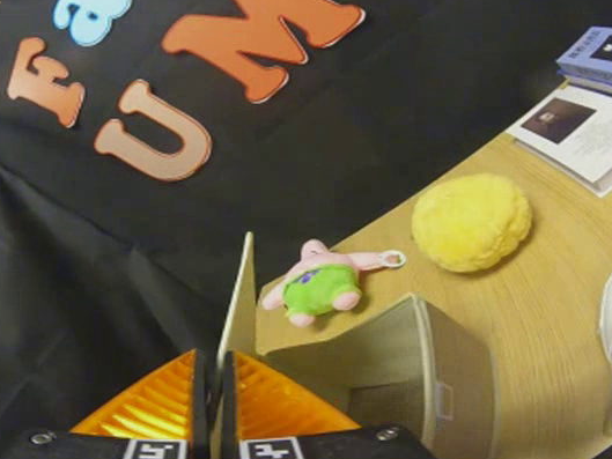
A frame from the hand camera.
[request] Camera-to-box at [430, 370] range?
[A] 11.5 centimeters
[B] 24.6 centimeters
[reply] B
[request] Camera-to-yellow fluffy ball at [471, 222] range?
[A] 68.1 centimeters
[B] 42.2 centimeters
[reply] B
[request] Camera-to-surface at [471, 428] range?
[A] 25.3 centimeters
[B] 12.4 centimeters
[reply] A
